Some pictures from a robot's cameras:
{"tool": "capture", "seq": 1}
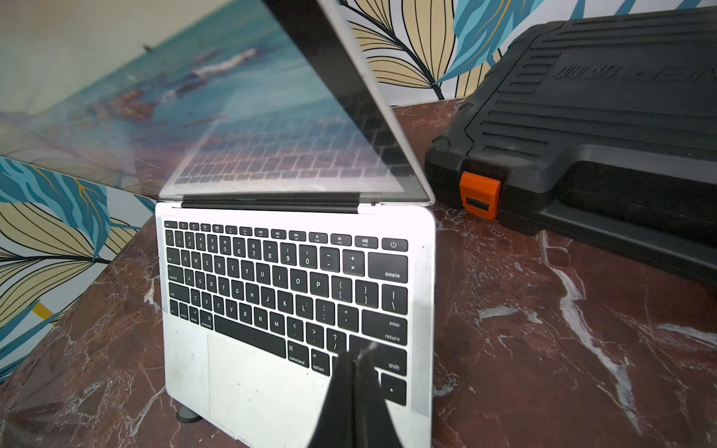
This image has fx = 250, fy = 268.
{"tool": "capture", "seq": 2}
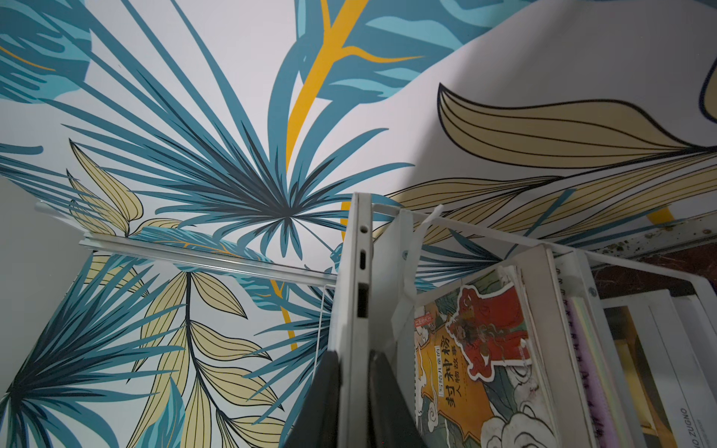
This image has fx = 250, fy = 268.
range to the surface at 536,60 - 17.6 cm.
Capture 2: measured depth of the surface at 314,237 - 49.4 cm.
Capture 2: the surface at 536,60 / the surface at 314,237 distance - 40.0 cm.
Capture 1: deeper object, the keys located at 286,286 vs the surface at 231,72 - The keys located at 286,286.
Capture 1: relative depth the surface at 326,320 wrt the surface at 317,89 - 11.4 cm.
